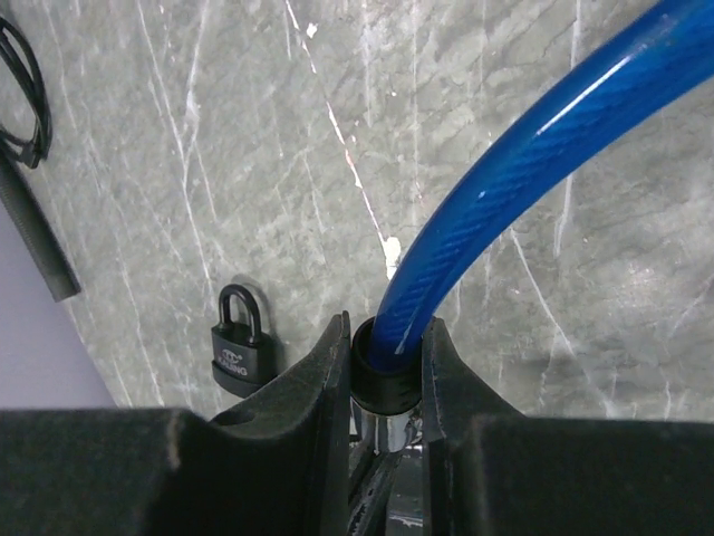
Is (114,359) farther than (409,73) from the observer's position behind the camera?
Yes

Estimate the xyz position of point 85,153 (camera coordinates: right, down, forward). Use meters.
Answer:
(-0.238, -0.101, 0.454)

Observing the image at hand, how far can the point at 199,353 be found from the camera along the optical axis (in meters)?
0.464

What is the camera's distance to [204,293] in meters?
0.420

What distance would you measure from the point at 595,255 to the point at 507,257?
0.141ft

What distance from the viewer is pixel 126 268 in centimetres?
48.9

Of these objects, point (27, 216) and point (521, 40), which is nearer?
point (521, 40)

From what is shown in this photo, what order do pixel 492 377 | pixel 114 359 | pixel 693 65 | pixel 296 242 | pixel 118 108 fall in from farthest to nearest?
pixel 114 359 > pixel 118 108 > pixel 296 242 > pixel 492 377 > pixel 693 65

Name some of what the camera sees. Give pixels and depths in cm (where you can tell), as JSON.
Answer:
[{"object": "small black padlock", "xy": [233, 341], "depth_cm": 37.8}, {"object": "black collar", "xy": [387, 383], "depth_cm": 9.1}, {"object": "blue cable", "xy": [533, 146]}]

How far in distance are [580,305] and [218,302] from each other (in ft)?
0.956

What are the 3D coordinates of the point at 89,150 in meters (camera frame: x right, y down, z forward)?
(-0.232, -0.103, 0.449)

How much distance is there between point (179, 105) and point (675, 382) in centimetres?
34.8

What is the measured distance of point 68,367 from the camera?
63.4cm

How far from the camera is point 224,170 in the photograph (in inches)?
13.64

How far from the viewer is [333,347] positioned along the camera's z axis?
0.111 m

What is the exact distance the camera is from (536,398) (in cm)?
25.7

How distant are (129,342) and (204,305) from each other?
172 mm

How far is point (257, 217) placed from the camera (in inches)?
13.54
